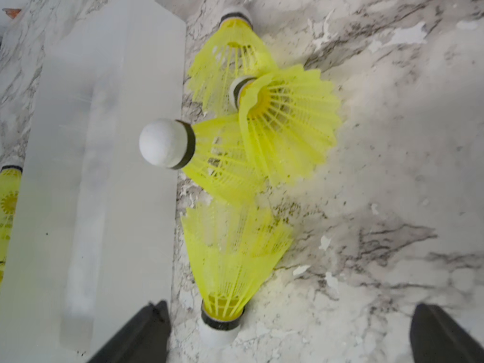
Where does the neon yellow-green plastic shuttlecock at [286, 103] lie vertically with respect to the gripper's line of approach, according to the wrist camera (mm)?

up 18 millimetres

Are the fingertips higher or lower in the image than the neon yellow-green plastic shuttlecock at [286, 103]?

lower

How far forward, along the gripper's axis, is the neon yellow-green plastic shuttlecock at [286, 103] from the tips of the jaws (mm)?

137 millimetres

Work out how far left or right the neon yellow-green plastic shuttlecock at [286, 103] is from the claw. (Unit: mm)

right 2 millimetres

